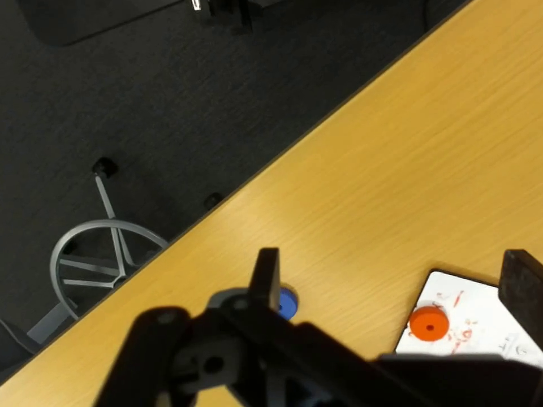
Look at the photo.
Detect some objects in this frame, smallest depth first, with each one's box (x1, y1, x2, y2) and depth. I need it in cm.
1. orange round disc: [410, 306, 449, 341]; 40.5 cm
2. metal swivel stool: [50, 157, 169, 319]; 154.9 cm

